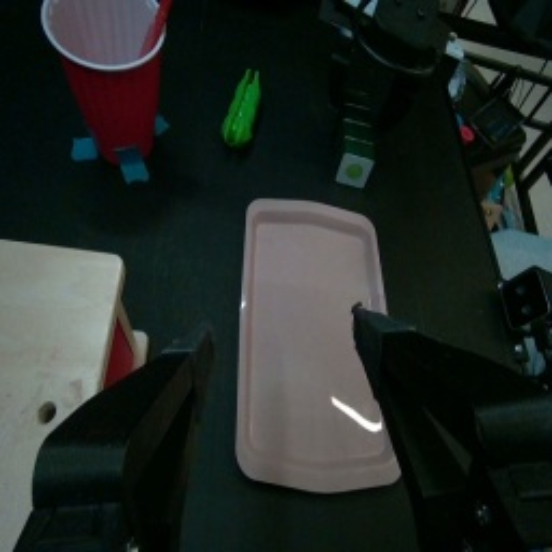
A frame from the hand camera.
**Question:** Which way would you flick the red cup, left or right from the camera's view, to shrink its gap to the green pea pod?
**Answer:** right

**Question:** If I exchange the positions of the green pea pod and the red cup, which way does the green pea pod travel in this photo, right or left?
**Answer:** left

